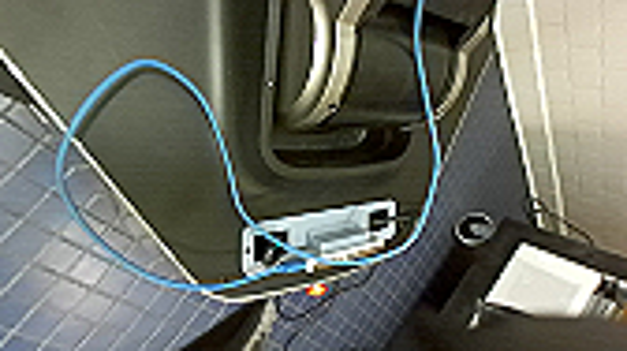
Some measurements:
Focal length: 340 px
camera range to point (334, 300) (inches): 38.2
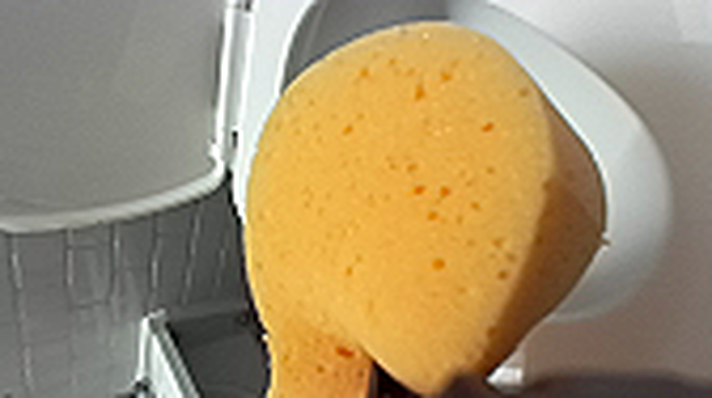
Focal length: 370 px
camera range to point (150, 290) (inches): 34.1
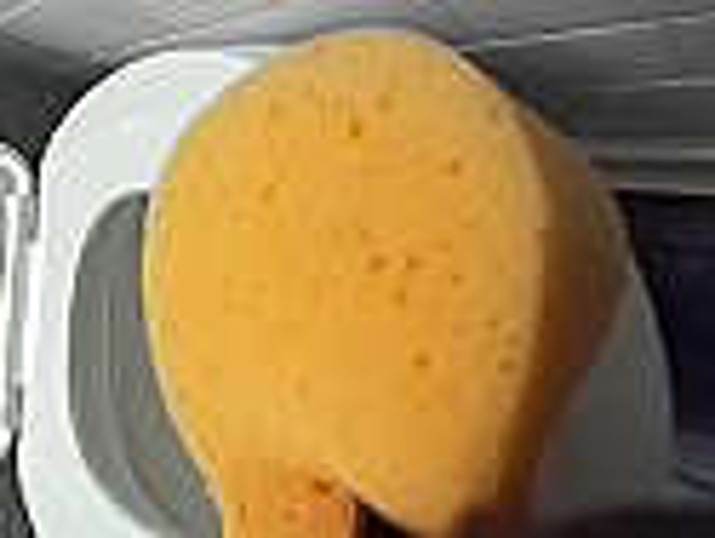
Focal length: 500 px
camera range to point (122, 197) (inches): 13.8
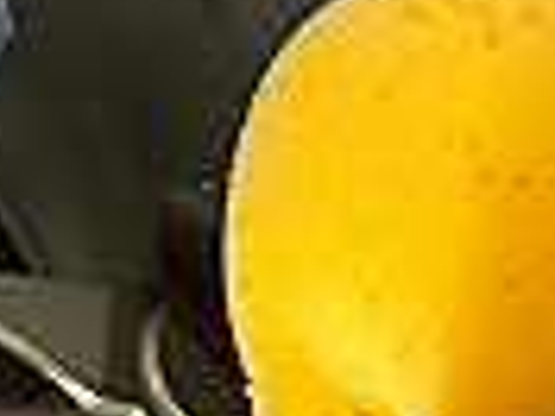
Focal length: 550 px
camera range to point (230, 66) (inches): 13.9
